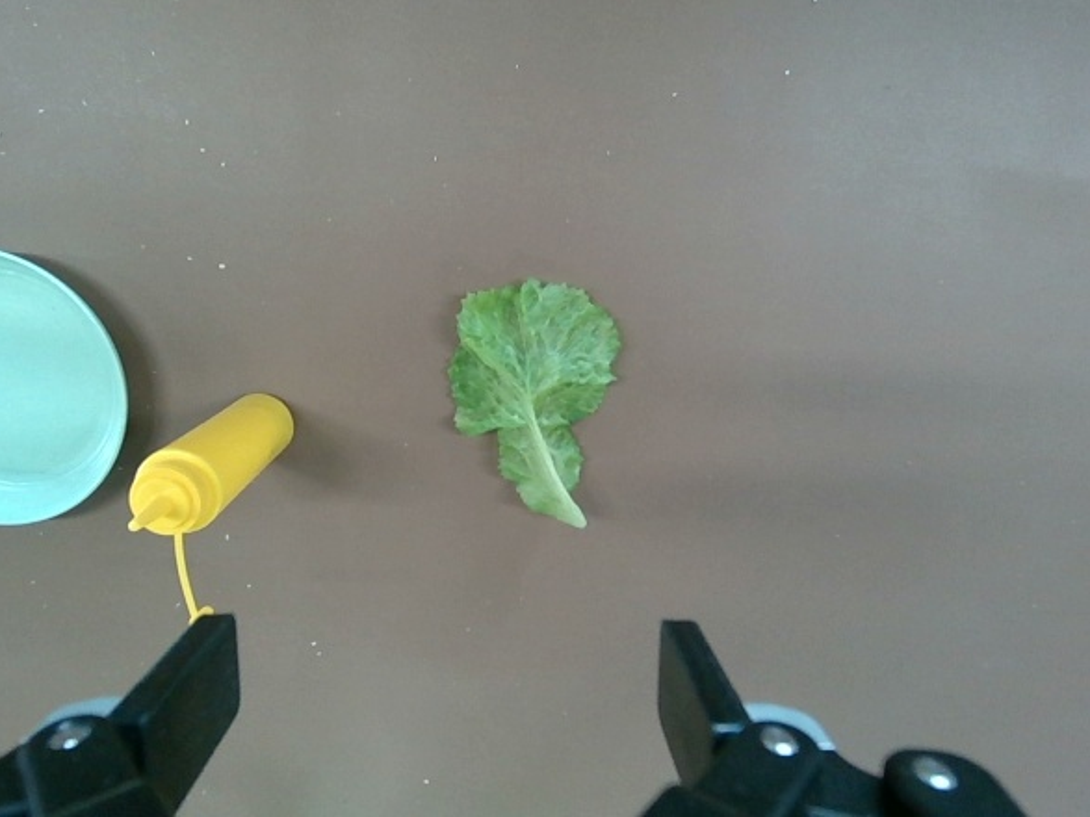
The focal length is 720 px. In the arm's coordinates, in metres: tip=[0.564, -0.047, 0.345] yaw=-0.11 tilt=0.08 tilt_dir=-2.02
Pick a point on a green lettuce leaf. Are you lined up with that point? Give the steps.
Green lettuce leaf: pixel (533, 381)
Where the gripper would land: (494, 368)
Gap right in the image ~ 0.026 m
Gap up in the image ~ -0.009 m
Image right, in the arm's axes = (cos(yaw), sin(yaw)) = (cos(-0.11), sin(-0.11)) = (0.994, -0.110)
Image up, in the arm's axes = (-sin(yaw), cos(yaw)) = (0.110, 0.994)
Move = gap right * image right + gap up * image up = 0.026 * (0.994, -0.110) + (-0.009) * (0.110, 0.994) = (0.025, -0.012) m
Goal = tip + move = (0.564, -0.047) + (0.025, -0.012) = (0.589, -0.059) m
Distance to move = sqrt(0.025**2 + (-0.012)**2) = 0.028 m
Lined up (within 0.02 m)? 0.028 >= 0.02, so no
